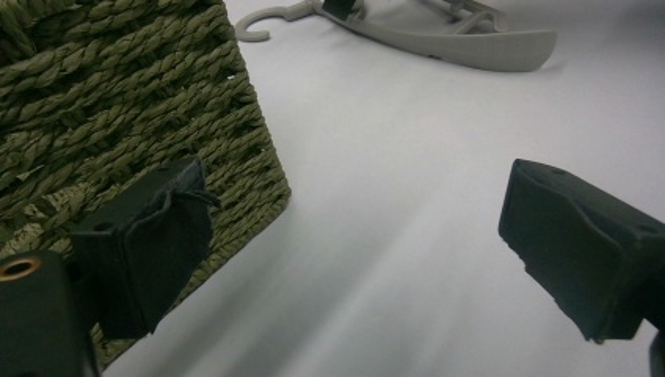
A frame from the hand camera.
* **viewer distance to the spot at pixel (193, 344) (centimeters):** 13.8
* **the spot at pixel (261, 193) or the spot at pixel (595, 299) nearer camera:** spot at pixel (595, 299)
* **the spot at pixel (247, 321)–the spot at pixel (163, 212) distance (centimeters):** 8.4
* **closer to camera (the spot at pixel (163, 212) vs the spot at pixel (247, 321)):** spot at pixel (163, 212)
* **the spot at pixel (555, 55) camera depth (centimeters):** 24.5
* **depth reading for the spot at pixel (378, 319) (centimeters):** 13.6
